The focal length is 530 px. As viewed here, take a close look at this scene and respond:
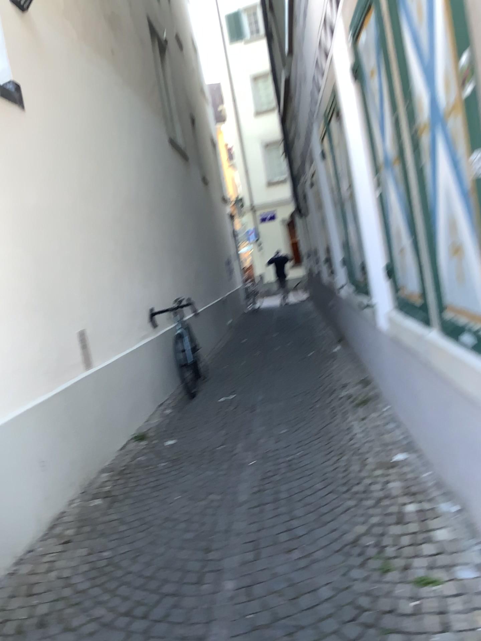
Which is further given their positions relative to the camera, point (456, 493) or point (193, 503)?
point (193, 503)

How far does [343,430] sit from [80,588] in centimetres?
203

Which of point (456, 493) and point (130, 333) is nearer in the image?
point (456, 493)

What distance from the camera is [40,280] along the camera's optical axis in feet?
11.0

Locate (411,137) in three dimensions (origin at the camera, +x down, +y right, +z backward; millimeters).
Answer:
(-664, 648, -2010)

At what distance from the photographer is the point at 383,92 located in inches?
91.0

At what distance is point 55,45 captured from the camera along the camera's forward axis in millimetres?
4203

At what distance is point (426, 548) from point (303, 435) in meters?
1.73

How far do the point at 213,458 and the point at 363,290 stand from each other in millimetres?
1692

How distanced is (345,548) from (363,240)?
2.06 meters

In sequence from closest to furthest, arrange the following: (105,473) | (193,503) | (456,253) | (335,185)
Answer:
(456,253) → (193,503) → (105,473) → (335,185)

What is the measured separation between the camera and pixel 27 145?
3461mm

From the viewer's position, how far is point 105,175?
16.1 feet

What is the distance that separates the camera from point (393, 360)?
3.32 m

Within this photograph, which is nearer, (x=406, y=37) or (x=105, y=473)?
(x=406, y=37)

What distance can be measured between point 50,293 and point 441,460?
8.24 feet

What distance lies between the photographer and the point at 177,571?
231 centimetres

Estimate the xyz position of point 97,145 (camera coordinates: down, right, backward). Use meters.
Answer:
(-1.52, -1.28, -4.82)

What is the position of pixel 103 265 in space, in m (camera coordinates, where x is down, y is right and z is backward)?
(-0.41, -1.16, -4.52)

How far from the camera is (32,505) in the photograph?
2758 mm

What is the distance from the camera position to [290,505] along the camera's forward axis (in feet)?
8.91

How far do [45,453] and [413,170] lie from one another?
240 cm

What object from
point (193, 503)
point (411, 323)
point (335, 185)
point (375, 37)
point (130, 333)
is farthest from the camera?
point (130, 333)
